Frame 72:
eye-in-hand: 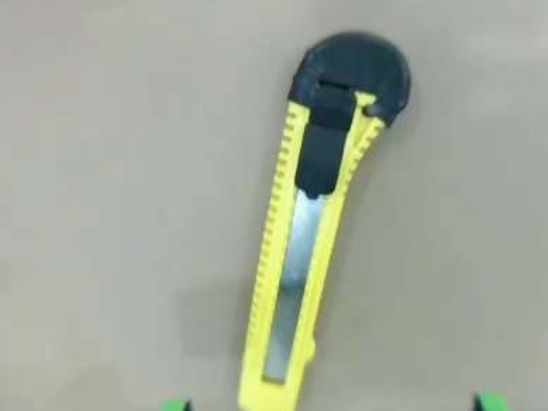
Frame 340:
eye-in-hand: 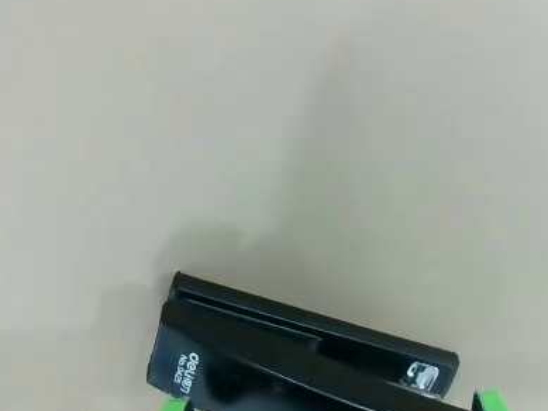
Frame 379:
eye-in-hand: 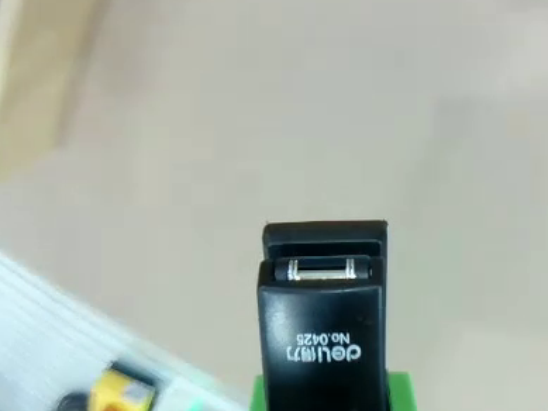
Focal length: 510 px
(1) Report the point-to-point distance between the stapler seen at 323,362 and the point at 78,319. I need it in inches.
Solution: 24.8 inches
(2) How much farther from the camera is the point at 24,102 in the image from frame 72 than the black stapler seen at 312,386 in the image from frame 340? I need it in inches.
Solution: 1.1 inches
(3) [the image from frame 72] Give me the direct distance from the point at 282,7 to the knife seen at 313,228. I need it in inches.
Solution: 3.0 inches
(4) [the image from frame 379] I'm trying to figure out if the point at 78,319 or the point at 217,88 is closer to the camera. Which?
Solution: the point at 217,88
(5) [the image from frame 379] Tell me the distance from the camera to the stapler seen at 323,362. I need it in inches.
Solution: 4.0 inches
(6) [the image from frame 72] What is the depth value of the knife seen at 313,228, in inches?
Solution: 6.7 inches
